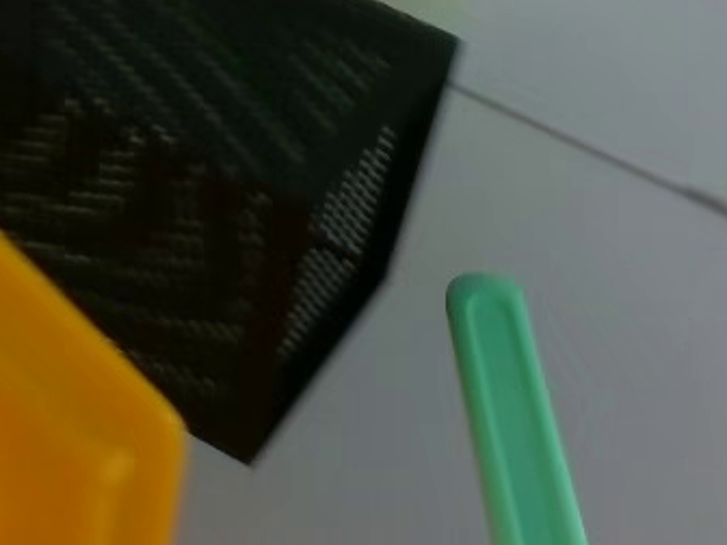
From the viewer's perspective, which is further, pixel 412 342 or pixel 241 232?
pixel 412 342

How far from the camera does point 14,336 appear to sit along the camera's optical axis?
0.15 meters

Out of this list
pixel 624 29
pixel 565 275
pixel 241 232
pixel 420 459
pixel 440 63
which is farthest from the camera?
pixel 624 29

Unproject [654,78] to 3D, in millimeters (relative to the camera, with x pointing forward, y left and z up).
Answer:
(551, -120, 81)

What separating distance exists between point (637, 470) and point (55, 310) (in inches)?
12.34

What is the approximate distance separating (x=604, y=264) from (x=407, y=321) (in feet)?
0.27

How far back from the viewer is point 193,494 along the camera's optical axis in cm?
40.2

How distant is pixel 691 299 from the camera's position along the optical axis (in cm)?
48.2

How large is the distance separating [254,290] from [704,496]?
0.805 feet

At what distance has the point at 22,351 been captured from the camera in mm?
154

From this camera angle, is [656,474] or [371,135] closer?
[371,135]

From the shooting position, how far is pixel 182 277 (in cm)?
24.1

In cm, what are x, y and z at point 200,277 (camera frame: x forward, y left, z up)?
(23.9, 3.0, -0.1)

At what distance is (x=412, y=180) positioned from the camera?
0.976ft

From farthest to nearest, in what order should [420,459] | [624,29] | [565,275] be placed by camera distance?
[624,29], [565,275], [420,459]

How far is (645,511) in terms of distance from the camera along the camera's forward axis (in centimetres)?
42.5

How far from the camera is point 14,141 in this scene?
242 mm

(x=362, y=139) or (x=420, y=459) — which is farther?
(x=420, y=459)

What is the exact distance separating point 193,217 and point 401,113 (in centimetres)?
4.4

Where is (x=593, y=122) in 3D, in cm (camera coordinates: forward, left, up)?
(53.1, -9.2, 6.1)

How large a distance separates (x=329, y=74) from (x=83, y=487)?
0.372 feet

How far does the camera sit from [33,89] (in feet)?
0.77

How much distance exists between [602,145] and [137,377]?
39.1cm
